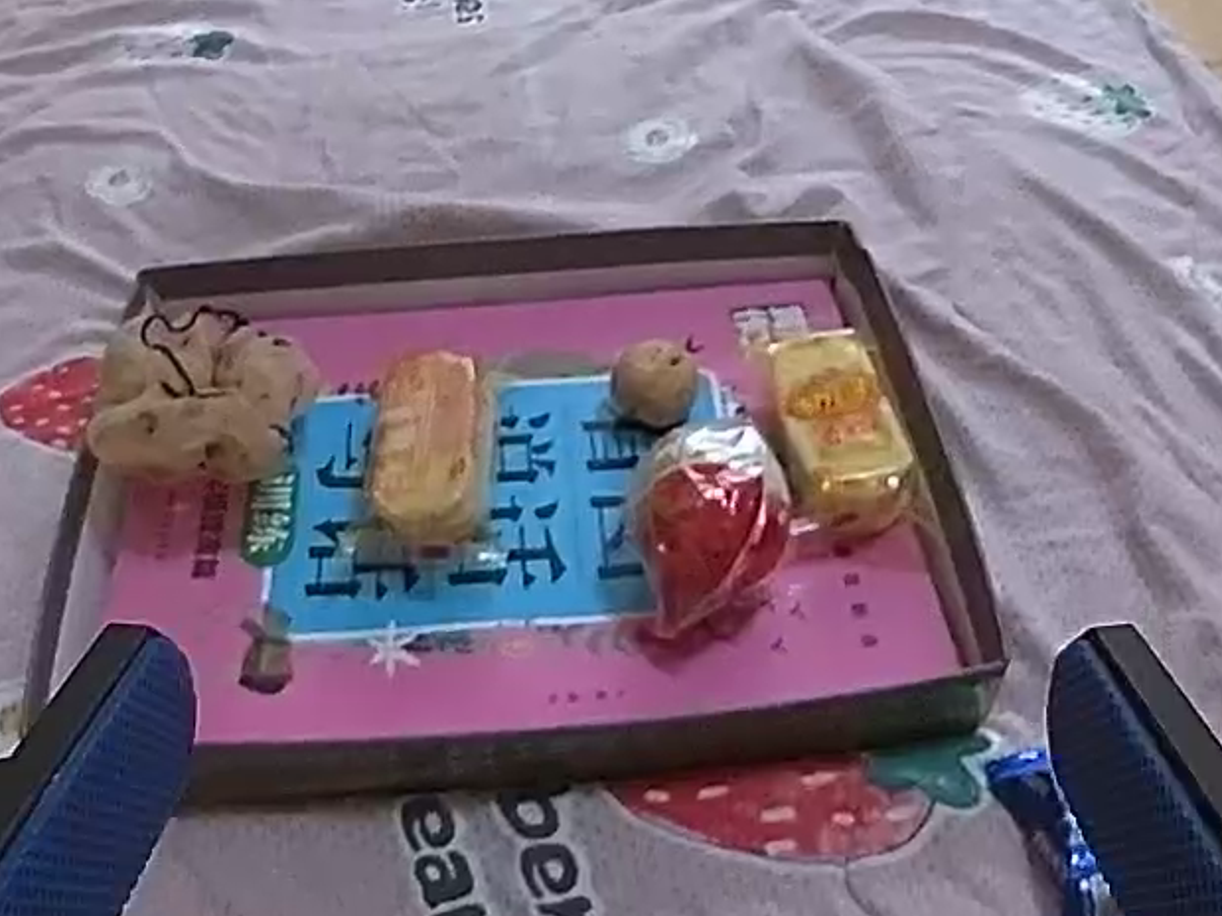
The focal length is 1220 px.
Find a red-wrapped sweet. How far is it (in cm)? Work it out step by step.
Pixel: (707, 535)
Edges: (692, 425), (730, 617)
Span in the image = √((730 - 692)² + (617 - 425)²) = 196 px
Physical span ≈ 6.3 cm
Depth = focal length × physical span / span in the image = 1220 × 6.3 / 196 = 39.2 cm
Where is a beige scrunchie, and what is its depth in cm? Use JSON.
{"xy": [200, 401], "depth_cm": 39.1}
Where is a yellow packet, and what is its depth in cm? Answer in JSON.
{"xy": [836, 427], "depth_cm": 42.4}
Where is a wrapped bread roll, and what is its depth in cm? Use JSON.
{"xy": [431, 447], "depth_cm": 41.6}
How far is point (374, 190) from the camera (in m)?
0.556
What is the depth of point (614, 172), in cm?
58.1
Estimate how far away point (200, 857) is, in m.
0.326
